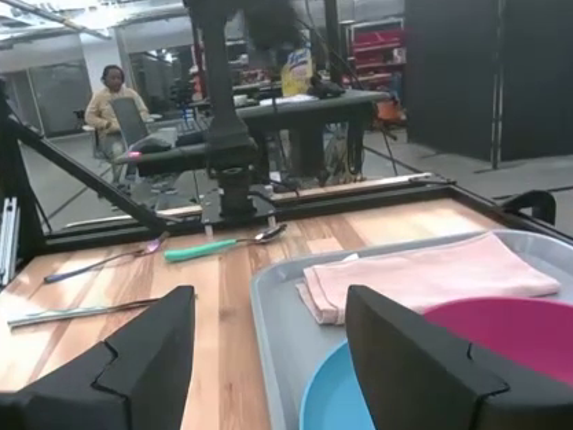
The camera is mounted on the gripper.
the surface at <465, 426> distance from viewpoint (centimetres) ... 6.4
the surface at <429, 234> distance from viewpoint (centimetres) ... 64.8
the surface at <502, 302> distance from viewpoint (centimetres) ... 38.0
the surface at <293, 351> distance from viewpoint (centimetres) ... 41.9
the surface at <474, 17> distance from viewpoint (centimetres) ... 359.3
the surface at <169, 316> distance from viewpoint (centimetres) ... 8.2
